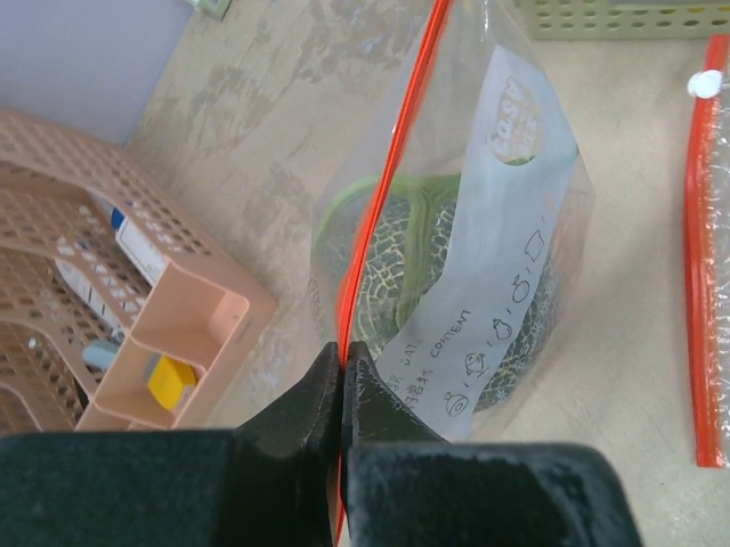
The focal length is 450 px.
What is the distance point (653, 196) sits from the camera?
0.986 feet

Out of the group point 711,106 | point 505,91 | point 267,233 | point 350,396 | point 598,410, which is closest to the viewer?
point 350,396

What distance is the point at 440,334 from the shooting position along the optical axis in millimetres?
160

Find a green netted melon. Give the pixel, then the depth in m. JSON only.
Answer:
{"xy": [388, 274], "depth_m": 0.150}

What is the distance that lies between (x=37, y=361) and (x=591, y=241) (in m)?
0.598

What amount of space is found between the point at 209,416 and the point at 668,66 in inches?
19.72

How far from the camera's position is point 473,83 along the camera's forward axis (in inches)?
5.40

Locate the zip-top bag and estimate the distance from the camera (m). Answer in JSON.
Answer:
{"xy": [456, 251], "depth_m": 0.146}

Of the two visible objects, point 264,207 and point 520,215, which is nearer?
point 520,215

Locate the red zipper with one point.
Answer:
(390,169)

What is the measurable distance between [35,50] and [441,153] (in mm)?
498

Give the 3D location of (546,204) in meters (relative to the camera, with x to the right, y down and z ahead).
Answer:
(0.062, -0.026, 0.155)

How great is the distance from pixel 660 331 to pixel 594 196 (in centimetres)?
10.2

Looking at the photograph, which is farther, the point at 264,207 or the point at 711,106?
the point at 264,207

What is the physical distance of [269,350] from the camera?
1.424ft

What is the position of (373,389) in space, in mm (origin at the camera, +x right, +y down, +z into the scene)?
(1, 25, 100)

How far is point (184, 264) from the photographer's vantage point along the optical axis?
38.0 cm

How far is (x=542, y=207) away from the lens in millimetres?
155

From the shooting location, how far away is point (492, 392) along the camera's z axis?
0.182m

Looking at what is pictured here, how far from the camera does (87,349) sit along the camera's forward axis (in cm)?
43.9
